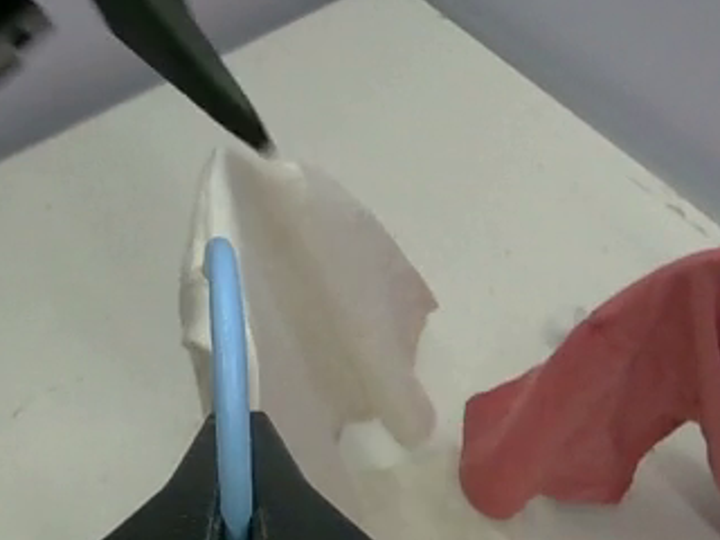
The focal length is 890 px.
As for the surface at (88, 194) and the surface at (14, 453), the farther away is the surface at (88, 194).
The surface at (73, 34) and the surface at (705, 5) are 56 cm apart.
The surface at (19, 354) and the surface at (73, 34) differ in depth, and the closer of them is the surface at (19, 354).
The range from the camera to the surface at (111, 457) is 65 cm.
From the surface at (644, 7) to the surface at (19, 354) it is 61 cm.
